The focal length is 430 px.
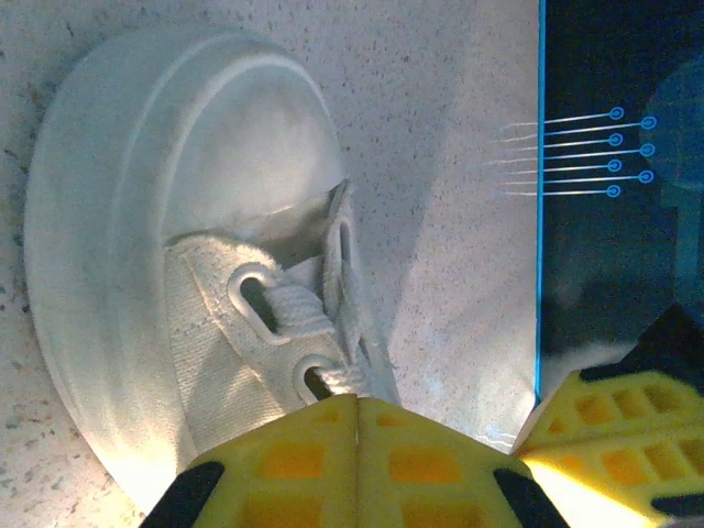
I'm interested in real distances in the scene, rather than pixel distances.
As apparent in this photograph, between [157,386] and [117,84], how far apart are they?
0.072 m

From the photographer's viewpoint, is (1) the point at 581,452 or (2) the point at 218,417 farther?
(1) the point at 581,452

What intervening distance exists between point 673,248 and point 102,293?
70.8cm

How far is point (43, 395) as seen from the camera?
11.5cm

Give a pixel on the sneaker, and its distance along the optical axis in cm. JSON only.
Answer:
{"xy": [165, 253], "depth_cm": 9.7}

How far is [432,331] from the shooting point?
1.069 ft

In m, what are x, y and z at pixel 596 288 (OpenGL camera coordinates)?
(0.375, -0.039, -0.652)

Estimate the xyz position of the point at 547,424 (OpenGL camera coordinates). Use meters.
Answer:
(0.065, -0.053, -0.141)

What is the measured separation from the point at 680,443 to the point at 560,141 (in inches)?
24.37

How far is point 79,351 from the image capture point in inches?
4.04

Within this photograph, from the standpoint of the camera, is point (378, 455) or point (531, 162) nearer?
point (378, 455)

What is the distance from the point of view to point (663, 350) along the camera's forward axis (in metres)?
0.173

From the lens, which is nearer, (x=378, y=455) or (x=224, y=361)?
(x=378, y=455)

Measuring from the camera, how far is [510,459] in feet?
0.214

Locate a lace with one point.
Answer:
[330, 380]

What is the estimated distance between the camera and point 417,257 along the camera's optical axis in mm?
299

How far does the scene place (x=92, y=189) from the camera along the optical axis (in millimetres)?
95

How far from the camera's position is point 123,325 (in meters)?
0.097

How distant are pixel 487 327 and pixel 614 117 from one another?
0.404 meters
